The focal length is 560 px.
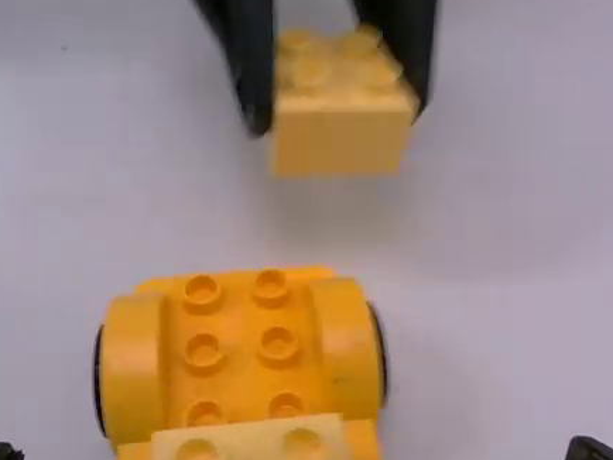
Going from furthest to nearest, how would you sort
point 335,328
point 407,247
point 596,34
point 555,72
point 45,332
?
point 596,34 → point 555,72 → point 407,247 → point 45,332 → point 335,328

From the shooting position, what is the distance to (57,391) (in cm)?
13.4

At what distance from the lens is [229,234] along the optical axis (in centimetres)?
17.3

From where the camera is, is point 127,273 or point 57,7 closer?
point 127,273

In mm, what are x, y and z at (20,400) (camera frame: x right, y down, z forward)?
(-71, 42, 132)

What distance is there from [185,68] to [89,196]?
8.2 cm

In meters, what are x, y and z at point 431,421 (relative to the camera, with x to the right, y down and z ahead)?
(0.030, 0.047, 0.133)

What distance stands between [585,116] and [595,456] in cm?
17.4

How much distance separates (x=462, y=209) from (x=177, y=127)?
0.352 ft

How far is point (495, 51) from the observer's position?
0.833 ft

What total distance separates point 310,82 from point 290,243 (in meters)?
0.06

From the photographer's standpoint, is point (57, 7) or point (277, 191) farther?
point (57, 7)

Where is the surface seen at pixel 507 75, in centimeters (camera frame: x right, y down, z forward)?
(8.5, -6.5, 24.2)

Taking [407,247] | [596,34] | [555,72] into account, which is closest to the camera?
[407,247]

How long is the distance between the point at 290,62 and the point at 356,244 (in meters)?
0.06

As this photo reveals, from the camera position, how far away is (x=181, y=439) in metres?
0.09

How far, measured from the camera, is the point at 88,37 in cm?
25.2

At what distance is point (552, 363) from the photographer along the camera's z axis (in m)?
0.15

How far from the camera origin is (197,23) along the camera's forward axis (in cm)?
26.4

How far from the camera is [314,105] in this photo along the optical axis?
4.95 inches

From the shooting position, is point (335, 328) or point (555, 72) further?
point (555, 72)

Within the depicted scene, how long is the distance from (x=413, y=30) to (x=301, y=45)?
0.03 meters

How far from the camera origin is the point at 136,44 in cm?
24.9
